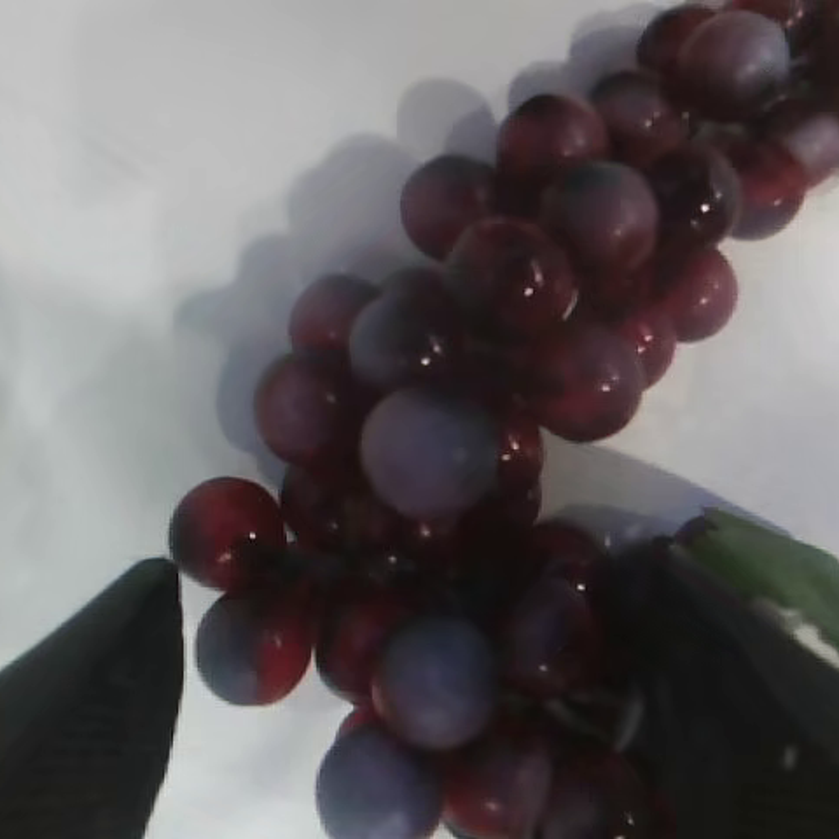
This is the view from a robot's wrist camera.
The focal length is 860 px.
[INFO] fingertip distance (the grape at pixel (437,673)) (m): 0.008
